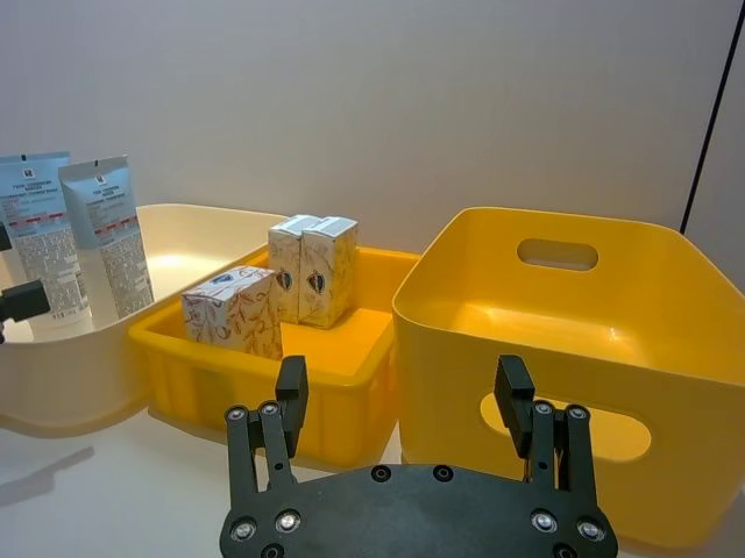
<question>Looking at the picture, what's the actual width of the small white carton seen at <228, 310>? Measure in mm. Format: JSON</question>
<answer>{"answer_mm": 67}</answer>
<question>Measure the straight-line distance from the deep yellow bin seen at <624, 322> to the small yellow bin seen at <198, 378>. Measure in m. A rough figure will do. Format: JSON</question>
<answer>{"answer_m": 0.41}</answer>
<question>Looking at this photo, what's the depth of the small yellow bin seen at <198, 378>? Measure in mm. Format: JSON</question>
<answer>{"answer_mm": 307}</answer>
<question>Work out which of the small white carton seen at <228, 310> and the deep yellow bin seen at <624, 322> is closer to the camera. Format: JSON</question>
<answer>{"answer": "small white carton"}</answer>
